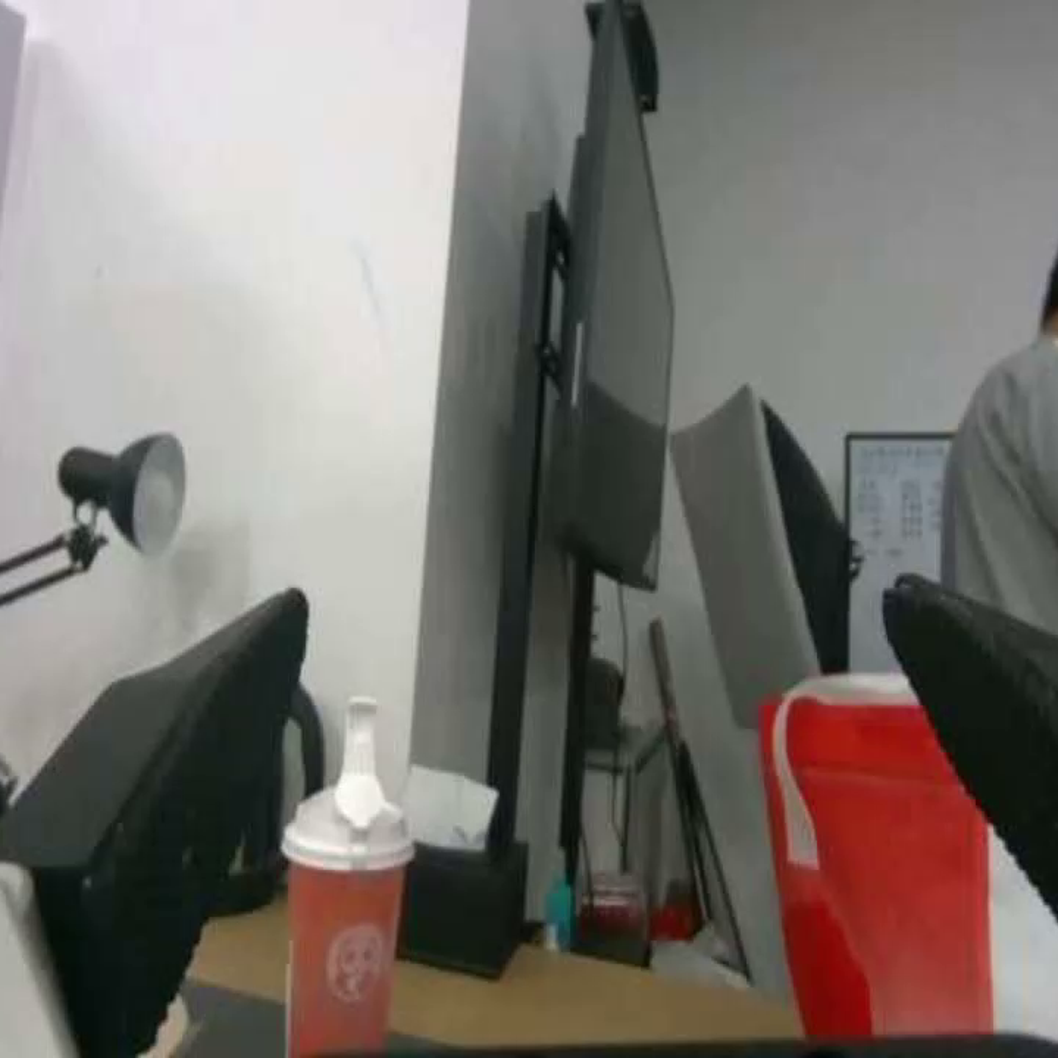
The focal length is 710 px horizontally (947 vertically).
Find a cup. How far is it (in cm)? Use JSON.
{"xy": [344, 913], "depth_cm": 45.5}
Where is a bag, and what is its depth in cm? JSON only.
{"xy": [888, 867], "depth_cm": 32.6}
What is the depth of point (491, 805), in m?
0.88
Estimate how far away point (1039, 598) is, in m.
1.12
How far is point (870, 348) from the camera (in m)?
3.04
